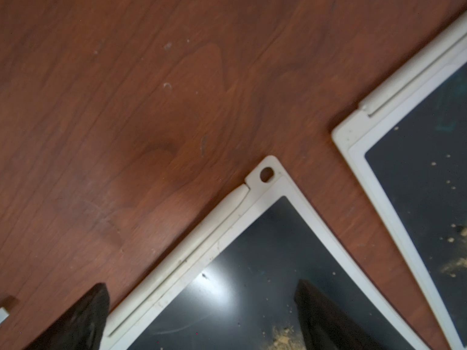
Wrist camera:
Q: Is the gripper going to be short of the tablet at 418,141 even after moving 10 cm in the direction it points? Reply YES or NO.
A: NO
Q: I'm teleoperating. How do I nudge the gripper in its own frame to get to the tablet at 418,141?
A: 12.7 cm right, 4.9 cm up, 5.4 cm forward
